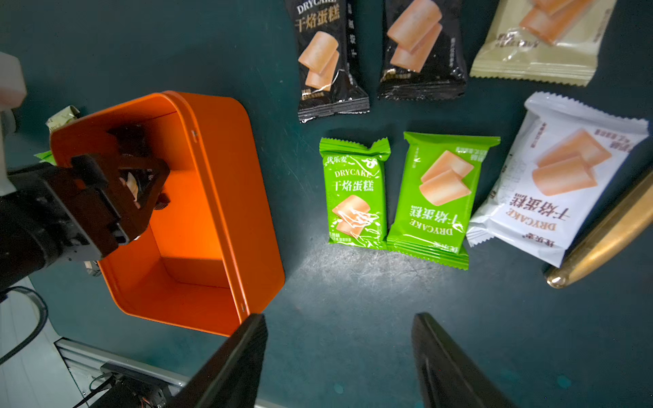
wrist cam: the black cookie packet at pixel (x=323, y=19) above or below the jaws' center line, how far
[a] up 11.9 cm [b] down 11.9 cm
Answer:
a
How far in front of the end effector tip, along its axis, is the green cookie packet at pixel (x=443, y=157)?
[a] 14.0 cm [b] 7.6 cm
Answer:
b
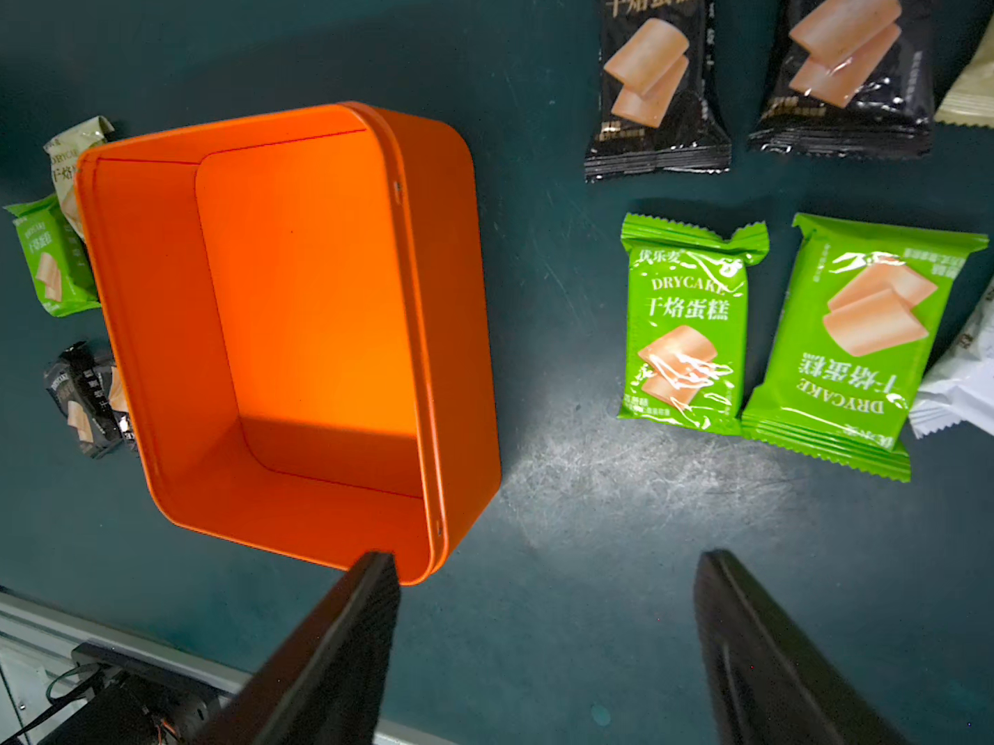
wrist cam: the green cookie packet at pixel (x=871, y=282) above or below the jaws' center line, how far
[a] up 2.9 cm [b] down 2.9 cm
Answer:
a
How far in front of the end effector tip, along its axis, is the green cookie packet at pixel (x=871, y=282)?
[a] 8.4 cm [b] 15.8 cm [c] 2.4 cm [d] 4.5 cm
Answer:
a
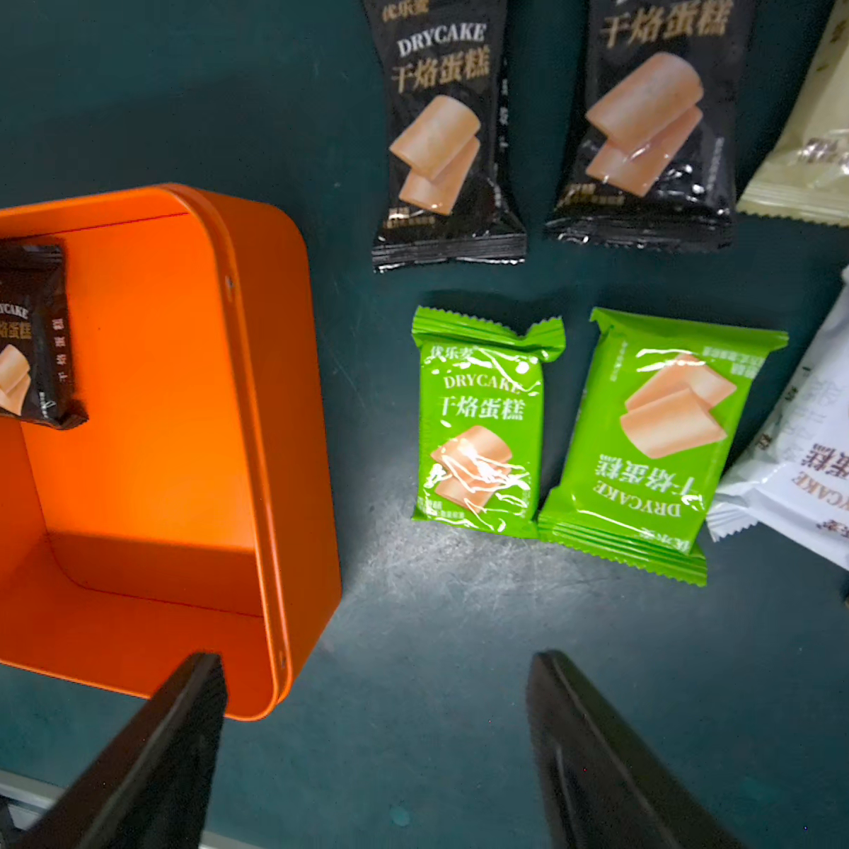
wrist cam: the green cookie packet at pixel (x=672, y=373) above or below the jaws' center line, how far
[a] up 3.3 cm [b] down 3.3 cm
Answer:
a
How far in front of the end effector tip, along its axis, is the black cookie packet at pixel (x=649, y=184)?
[a] 5.3 cm [b] 9.2 cm
Answer:
b
